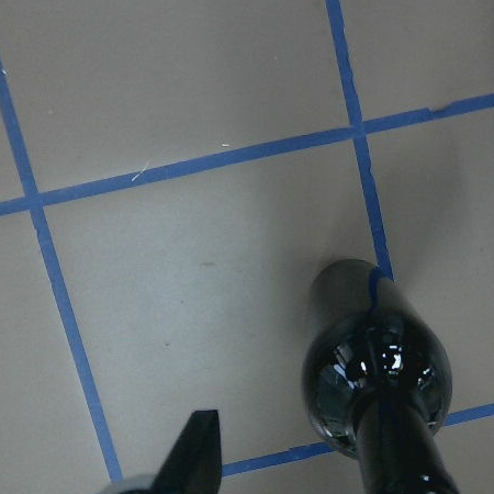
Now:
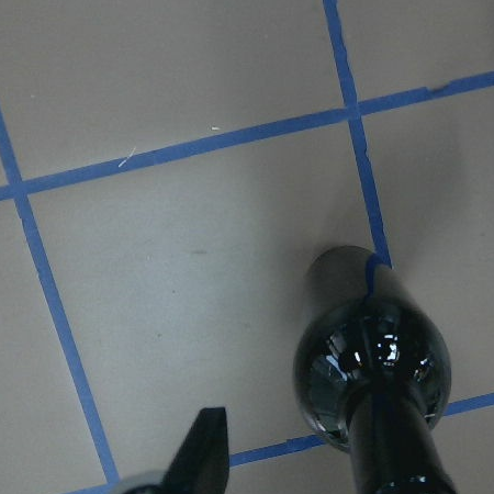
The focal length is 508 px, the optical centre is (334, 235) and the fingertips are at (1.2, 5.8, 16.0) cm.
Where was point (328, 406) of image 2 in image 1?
[336, 413]
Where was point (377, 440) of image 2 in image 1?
[385, 443]
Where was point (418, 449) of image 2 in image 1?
[422, 452]
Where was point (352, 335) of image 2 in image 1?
[358, 345]
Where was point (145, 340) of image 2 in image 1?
[153, 349]
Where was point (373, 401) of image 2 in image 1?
[379, 408]
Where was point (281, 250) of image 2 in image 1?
[287, 263]
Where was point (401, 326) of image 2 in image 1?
[404, 337]
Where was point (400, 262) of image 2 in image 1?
[401, 276]
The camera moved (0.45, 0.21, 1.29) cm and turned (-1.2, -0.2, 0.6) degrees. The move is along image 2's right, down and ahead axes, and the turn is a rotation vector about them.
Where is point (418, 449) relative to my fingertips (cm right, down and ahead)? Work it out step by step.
In image 1: (422, 452)
Lens distortion: small
With the camera's turn undone = (422, 452) rotated by (1.2, 0.2, -0.6) degrees = (425, 439)
Parallax in y = 439 - 449 = -10 px
Pixels from centre = 439 - 235 = 204 px
Depth = (focal length * move down - pixels from centre * move ahead) / parallax = (508 * 0.21 - 204 * 1.29) / (-10) = (106.68 - 263.16) / (-10) = -156.48 / (-10) = 15.6 cm
Right of the camera = (x - centre x) * depth / focal length = (418 - 334) * 15.6 / 508 = 2.6 cm
Down from the camera = (y - centre y) * depth / focal length = (449 - 235) * 15.6 / 508 = 6.6 cm
Offset = (right, down, depth) - fingertips = (2.6, 6.6, 15.6) - (1.2, 5.8, 16.0) = (1.4, 0.8, -0.4) cm
Would closing now pinch that exact spot? yes
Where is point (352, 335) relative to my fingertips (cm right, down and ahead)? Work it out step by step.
In image 1: (358, 345)
Lens distortion: small, but the shift is too small to rely on once the turn is undone
Estimated depth ≈ 21.8 cm
Right of the camera = (x - centre x) * depth / focal length = (352 - 334) * 21.8 / 508 = 0.8 cm
Down from the camera = (y - centre y) * depth / focal length = (335 - 235) * 21.8 / 508 = 4.3 cm
Offset = (right, down, depth) - fingertips = (0.8, 4.3, 21.8) - (1.2, 5.8, 16.0) = (-0.4, -1.5, 5.8) cm
Would closing now pinch that exact spot? no
